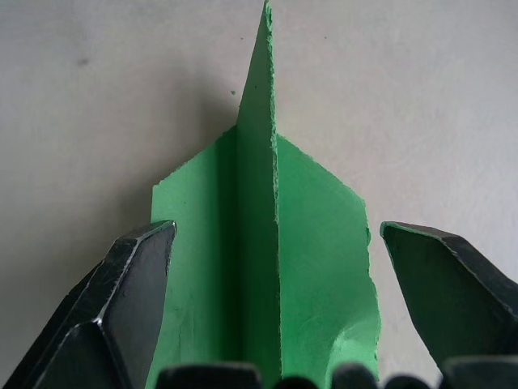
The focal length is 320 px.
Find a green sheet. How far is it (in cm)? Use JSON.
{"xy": [313, 304], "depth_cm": 10.8}
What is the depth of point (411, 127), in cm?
15.7
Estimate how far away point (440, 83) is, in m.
0.165
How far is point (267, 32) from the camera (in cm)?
10.0
